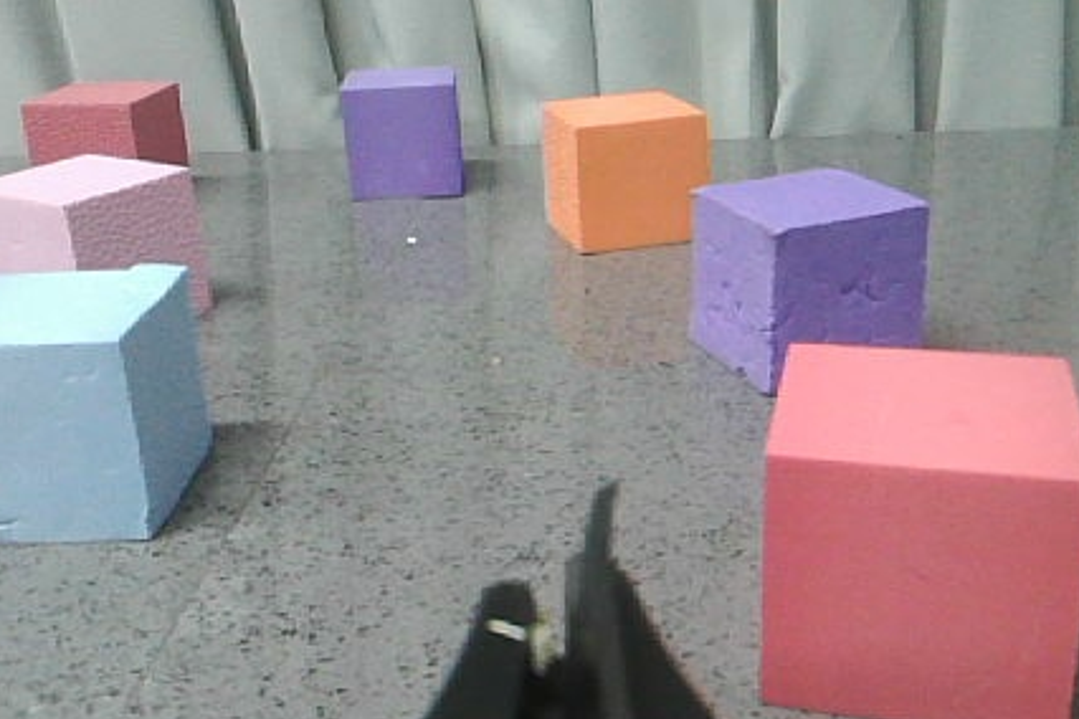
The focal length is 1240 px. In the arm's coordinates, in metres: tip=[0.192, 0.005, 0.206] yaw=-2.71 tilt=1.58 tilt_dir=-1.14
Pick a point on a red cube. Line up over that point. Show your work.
Red cube: at (925, 535)
Where the gripper would land: below the picture
Offset right in the picture ≈ 0.067 m
Offset up in the picture ≈ 0.116 m
Picture right, in the arm's axes = (cos(yaw), sin(yaw)) = (cos(-2.71), sin(-2.71)) = (-0.908, -0.418)
Picture up, in the arm's axes = (-sin(yaw), cos(yaw)) = (0.418, -0.908)
Move = offset right × picture right + offset up × picture up = 0.067 × (-0.908, -0.418) + 0.116 × (0.418, -0.908) = (-0.012, -0.133) m
Target = tip + move = (0.192, 0.005) + (-0.012, -0.133) = (0.180, -0.128) m
Length of the move = √((-0.012)² + (-0.133)²) = 0.134 m
Lined up before moving (within 0.02 m)? 0.134 ≥ 0.02, so no
